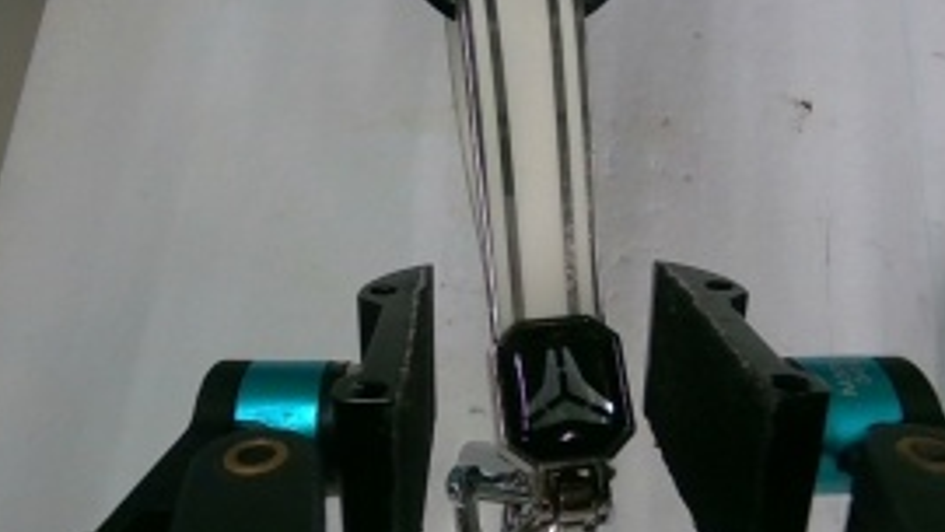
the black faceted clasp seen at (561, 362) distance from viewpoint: 9.3 centimeters
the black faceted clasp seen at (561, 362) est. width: 1.5 centimeters
